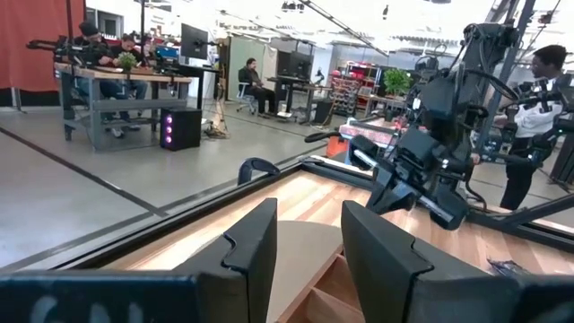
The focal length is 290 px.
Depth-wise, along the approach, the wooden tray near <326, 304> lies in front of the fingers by 13.2 cm.
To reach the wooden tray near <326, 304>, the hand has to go right.
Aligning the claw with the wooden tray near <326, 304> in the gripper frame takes 2.7 cm right and 18.0 cm down.
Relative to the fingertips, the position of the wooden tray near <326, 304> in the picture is lower.
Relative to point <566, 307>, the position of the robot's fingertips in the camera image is higher.
